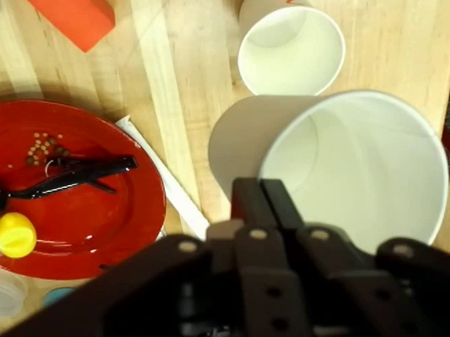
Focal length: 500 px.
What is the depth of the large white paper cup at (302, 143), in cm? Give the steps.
Real size: about 10.1 cm
Edges: (224, 114), (446, 199)
Apparent size = sqrt((446 - 224)^2 + (199 - 114)^2) = 238 px
Distance from the camera = focal length * real size / apparent size = 500 * 10.1 / 238 = 21.2 cm
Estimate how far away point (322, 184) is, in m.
0.24
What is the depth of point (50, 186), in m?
0.51
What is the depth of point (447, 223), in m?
1.03
